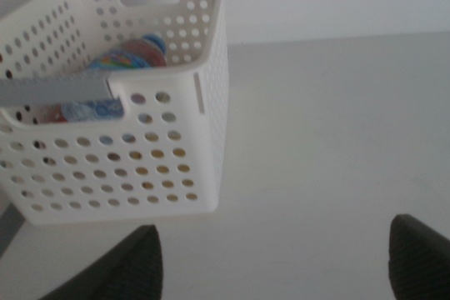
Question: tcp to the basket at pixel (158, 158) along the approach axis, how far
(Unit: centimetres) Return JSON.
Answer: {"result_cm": 15.1}

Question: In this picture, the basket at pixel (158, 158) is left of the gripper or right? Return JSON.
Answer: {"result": "left"}

